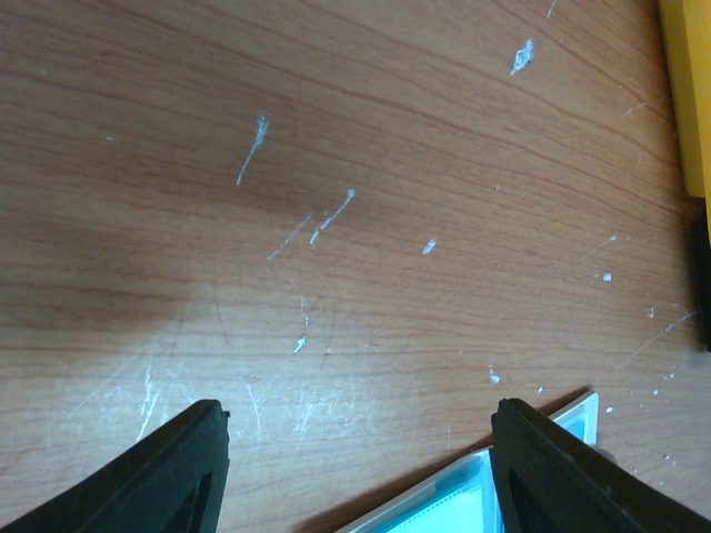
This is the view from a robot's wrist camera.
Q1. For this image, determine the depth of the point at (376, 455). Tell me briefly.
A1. The point at (376, 455) is at a depth of 0.162 metres.

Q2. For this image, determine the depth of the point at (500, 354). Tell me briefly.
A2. The point at (500, 354) is at a depth of 0.179 metres.

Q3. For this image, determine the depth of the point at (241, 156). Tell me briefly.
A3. The point at (241, 156) is at a depth of 0.114 metres.

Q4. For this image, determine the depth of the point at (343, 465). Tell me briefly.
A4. The point at (343, 465) is at a depth of 0.157 metres.

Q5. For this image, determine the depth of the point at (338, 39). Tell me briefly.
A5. The point at (338, 39) is at a depth of 0.117 metres.

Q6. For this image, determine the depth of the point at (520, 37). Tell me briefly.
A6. The point at (520, 37) is at a depth of 0.143 metres.

